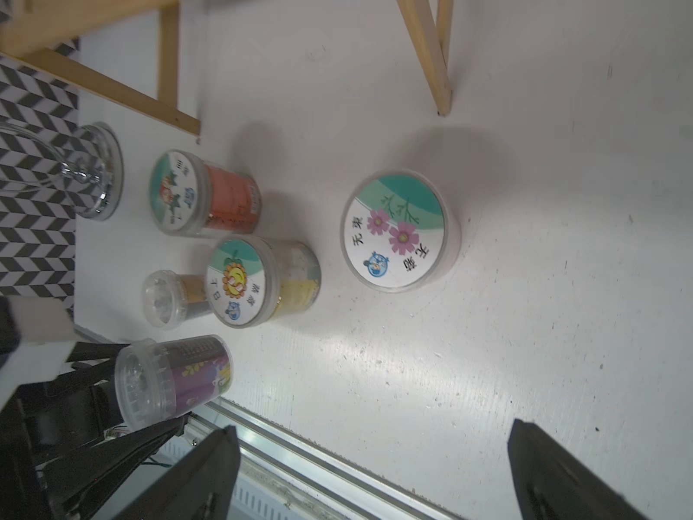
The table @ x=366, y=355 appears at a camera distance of 30.5 centimeters.
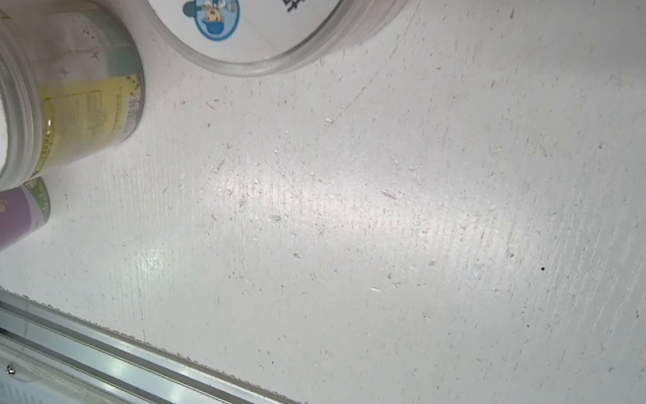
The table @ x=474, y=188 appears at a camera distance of 21.1 centimeters.
